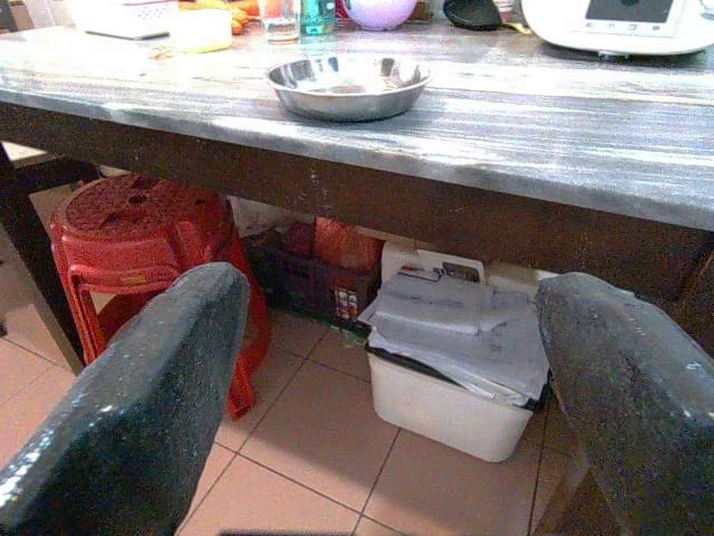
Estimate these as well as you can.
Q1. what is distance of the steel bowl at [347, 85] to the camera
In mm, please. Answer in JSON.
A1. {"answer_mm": 461}

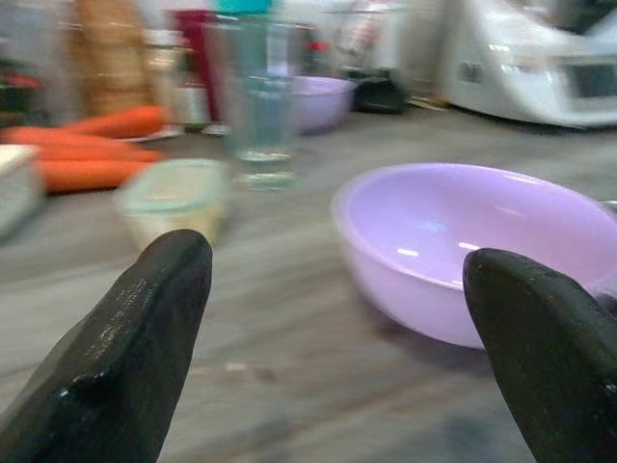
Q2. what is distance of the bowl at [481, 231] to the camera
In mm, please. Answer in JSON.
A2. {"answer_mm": 258}

